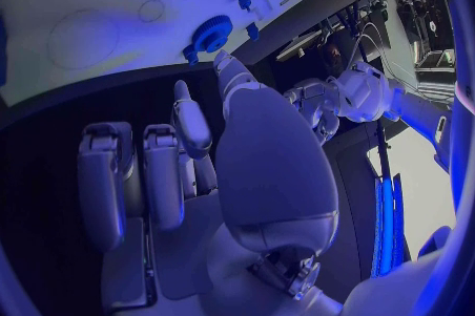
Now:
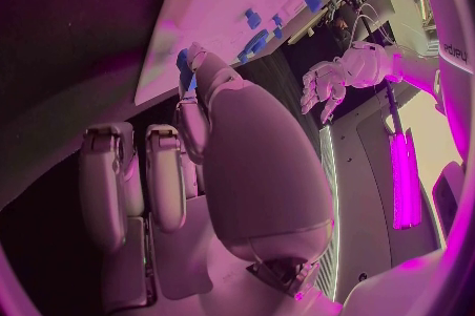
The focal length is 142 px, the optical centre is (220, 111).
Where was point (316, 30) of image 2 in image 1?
[307, 52]
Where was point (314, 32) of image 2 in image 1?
[305, 53]
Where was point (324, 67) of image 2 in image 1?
[313, 86]
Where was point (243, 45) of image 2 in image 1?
[190, 30]
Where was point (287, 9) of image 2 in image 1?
out of view
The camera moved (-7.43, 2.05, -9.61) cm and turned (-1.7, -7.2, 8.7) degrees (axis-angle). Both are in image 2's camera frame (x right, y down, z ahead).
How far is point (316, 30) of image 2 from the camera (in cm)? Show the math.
In image 1: (307, 52)
Lens distortion: too large to triangulate
Estimated depth ≈ 176.9 cm
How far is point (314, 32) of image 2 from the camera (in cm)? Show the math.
In image 1: (305, 53)
Lens distortion: too large to triangulate
Estimated depth ≈ 179.9 cm
